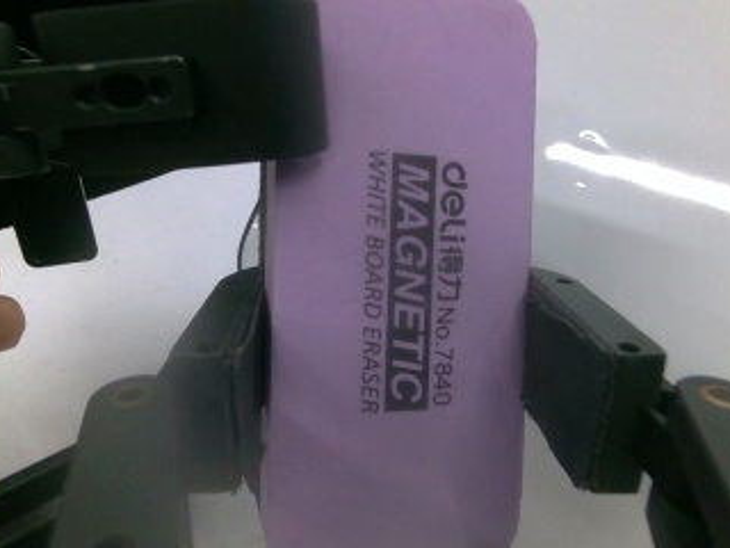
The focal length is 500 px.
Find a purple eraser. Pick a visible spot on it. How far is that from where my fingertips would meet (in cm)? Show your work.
Where the fingertips would meet: pixel (387, 302), depth ≈ 11.2 cm
Purple eraser: pixel (398, 247), depth ≈ 7.8 cm
Forward = object depth − fingertip depth = 7.8 − 11.2 = -3.4 cm
Right of the fingertips ≈ -0.1 cm
Down from the fingertips ≈ -1.1 cm
Distance = √(forward² + right² + down²) = √((-3.4)² + (-0.1)² + (-1.1)²) = 3.6 cm
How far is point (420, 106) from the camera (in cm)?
7.8
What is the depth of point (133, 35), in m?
0.067
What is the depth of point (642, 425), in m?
0.067
